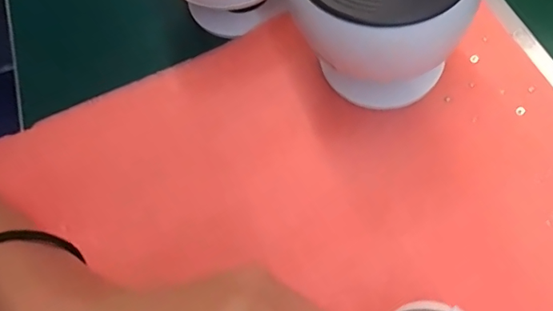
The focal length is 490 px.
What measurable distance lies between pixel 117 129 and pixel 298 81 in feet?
0.45

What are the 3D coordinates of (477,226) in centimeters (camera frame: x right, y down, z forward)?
(12.6, 4.4, 29.4)

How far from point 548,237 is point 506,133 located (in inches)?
2.85

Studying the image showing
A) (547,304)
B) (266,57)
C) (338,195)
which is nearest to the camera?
(547,304)

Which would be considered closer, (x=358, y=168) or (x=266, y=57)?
(x=358, y=168)

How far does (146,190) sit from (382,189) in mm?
167

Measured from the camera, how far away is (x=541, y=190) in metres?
0.30

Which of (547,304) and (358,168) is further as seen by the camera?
(358,168)

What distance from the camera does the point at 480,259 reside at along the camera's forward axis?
0.29 m

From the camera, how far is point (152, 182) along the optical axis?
366mm

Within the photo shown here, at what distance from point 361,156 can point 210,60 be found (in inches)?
5.50

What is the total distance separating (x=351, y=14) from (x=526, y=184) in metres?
0.16

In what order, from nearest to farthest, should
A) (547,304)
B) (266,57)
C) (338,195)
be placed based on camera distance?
(547,304) → (338,195) → (266,57)

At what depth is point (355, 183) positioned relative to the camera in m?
0.33

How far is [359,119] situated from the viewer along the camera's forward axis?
344mm

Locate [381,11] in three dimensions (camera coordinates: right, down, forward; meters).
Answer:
(0.056, -0.077, 0.246)

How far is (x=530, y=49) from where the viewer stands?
35.7cm

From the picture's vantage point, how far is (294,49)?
36.8 cm

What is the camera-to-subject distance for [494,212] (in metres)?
0.30

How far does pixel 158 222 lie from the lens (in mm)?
356

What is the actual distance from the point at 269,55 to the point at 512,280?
228 mm

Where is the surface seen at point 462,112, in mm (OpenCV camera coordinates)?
(133, -31, 329)
